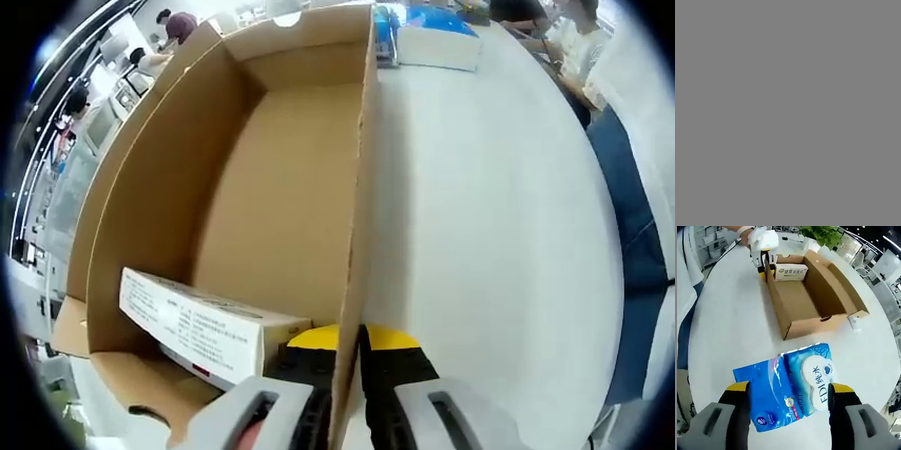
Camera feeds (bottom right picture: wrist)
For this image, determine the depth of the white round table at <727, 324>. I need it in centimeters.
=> 23.7 centimeters.
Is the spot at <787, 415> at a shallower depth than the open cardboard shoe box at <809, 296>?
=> Yes.
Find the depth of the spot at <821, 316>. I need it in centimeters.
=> 30.9 centimeters.
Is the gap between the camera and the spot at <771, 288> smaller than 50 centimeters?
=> Yes.
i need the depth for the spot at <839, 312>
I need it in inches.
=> 9.5 inches.
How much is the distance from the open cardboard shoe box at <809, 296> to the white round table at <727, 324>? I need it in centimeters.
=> 29.2 centimeters.
